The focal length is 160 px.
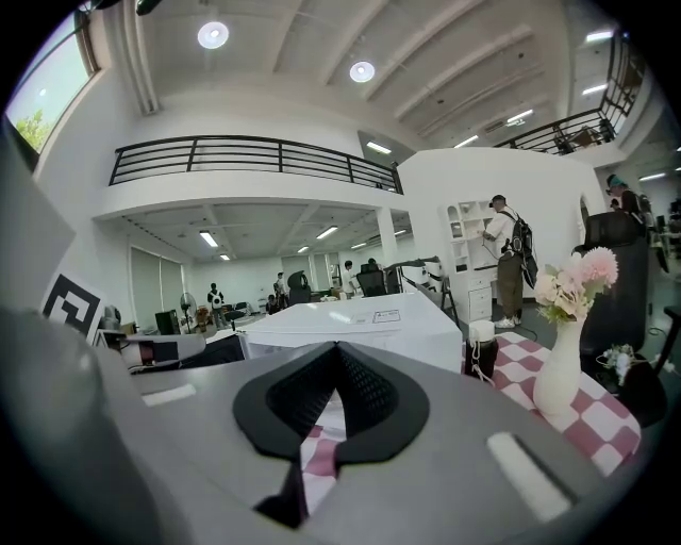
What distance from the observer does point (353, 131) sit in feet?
10.958

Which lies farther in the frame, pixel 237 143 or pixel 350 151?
pixel 350 151

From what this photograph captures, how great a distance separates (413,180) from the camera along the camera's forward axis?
3.207 m

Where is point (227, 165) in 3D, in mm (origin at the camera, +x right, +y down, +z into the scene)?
(-1862, -1697, 2033)

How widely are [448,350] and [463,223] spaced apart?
2.802 m

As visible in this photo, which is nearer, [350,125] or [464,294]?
[464,294]

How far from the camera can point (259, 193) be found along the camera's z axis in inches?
84.08

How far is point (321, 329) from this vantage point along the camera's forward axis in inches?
10.22

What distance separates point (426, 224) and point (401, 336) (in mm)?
3467

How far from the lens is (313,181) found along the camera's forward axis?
2.511 metres

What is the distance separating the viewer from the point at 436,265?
2.777m

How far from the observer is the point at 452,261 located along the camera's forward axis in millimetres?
2400

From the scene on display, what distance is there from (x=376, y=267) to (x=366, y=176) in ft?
7.174

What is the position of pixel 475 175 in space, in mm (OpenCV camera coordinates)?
(2357, -1664, 2110)

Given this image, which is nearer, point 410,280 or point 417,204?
point 410,280

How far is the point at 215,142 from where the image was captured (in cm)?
189.0

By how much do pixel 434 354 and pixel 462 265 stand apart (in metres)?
2.777
